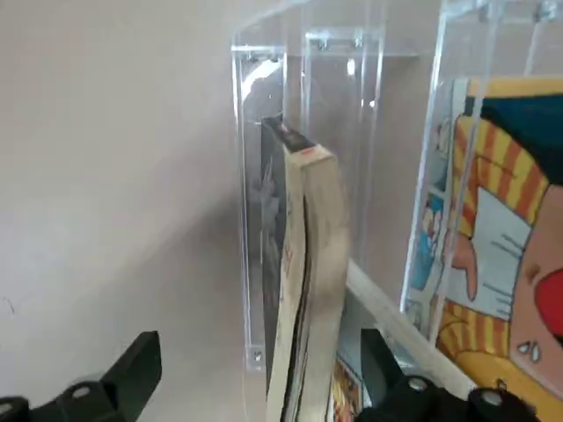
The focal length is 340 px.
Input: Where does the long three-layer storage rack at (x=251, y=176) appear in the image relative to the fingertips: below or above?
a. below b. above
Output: b
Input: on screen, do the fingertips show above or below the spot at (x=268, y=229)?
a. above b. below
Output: b
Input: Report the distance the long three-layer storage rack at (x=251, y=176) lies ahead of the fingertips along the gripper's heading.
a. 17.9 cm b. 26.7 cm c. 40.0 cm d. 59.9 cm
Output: a
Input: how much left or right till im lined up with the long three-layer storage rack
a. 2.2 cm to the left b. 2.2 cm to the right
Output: a
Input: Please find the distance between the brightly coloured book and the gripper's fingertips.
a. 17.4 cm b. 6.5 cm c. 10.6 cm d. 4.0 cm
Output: c
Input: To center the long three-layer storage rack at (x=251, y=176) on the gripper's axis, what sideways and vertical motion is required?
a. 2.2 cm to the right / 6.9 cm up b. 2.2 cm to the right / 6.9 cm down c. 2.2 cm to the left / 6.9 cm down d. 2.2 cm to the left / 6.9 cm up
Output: d
